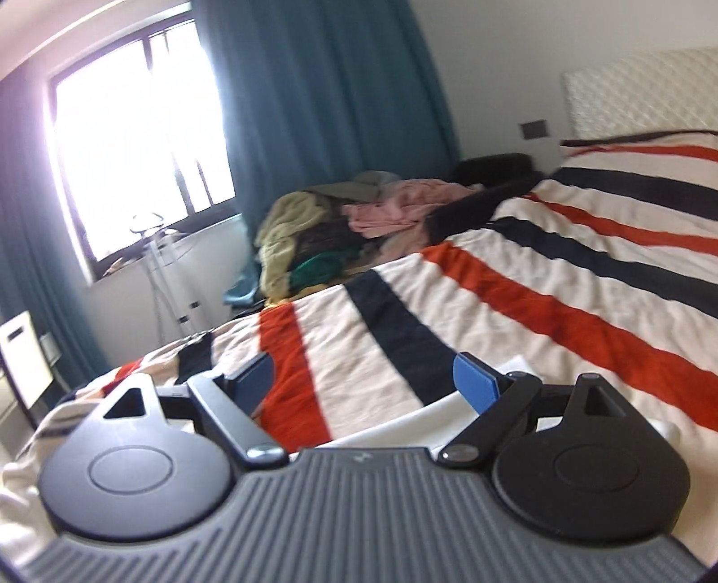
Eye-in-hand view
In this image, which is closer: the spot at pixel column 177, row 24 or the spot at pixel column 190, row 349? the spot at pixel column 190, row 349
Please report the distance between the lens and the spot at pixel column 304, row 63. about 162 centimeters
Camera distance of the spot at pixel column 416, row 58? about 184 centimeters
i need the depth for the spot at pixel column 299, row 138 about 171 centimeters
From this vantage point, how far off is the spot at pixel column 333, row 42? about 165 centimeters
